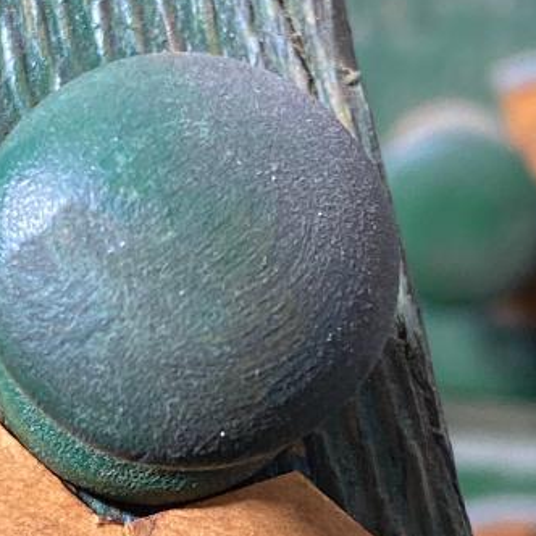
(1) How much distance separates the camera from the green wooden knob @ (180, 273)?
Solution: The distance between the camera and the green wooden knob @ (180, 273) comes out to 17.1 centimeters.
